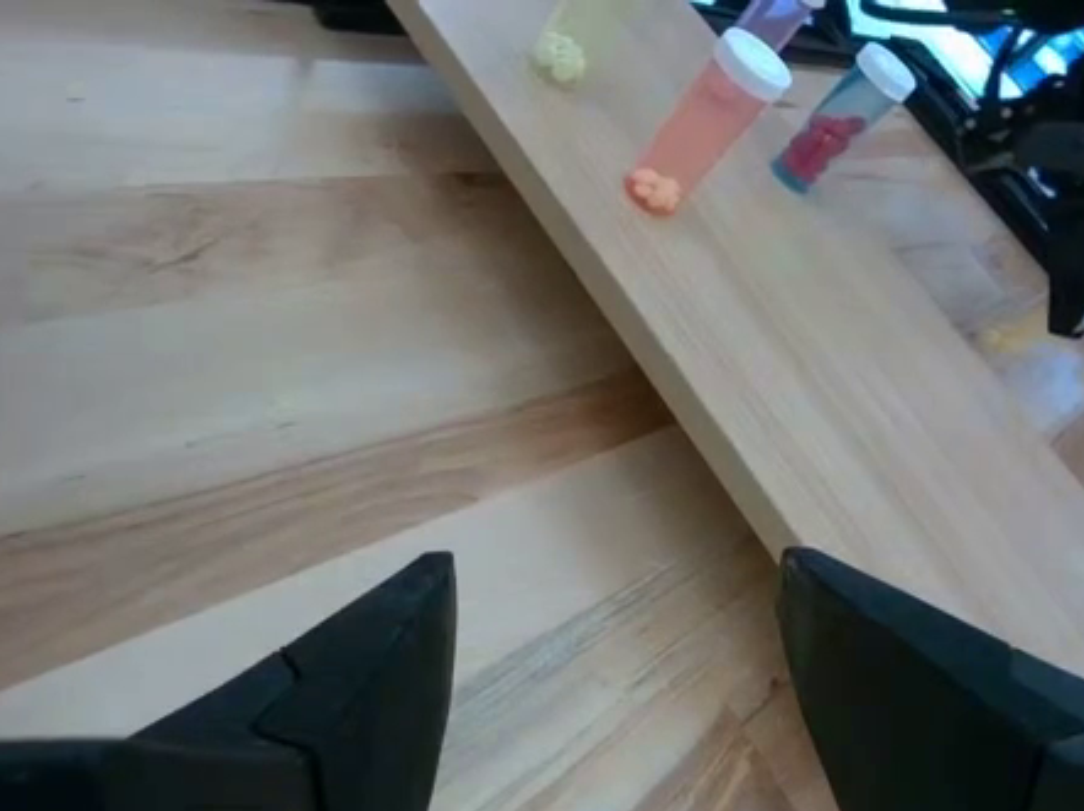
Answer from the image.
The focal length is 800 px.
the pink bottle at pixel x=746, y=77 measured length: 6.5 cm.
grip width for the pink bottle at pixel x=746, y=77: 2.3 cm.
